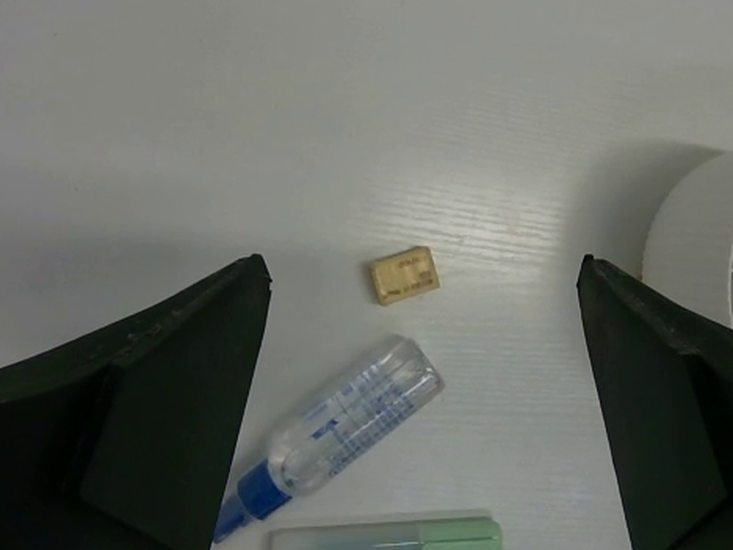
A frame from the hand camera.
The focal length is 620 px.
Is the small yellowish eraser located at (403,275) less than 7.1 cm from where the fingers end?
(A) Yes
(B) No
(B)

